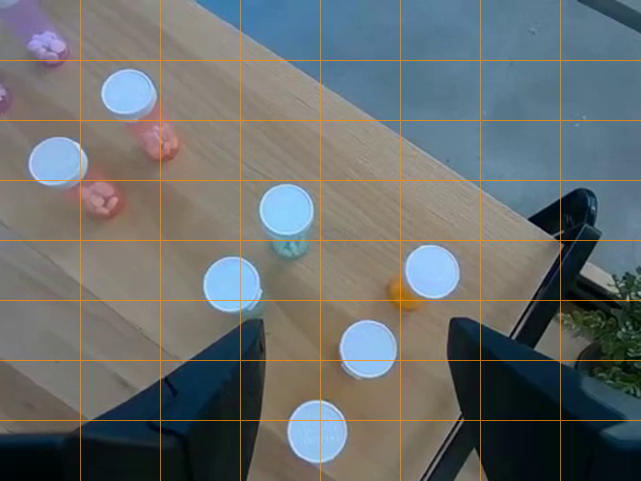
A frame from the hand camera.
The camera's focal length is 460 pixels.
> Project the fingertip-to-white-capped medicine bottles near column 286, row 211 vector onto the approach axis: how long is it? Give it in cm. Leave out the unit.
12.2
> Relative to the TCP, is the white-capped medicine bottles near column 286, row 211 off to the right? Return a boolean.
false
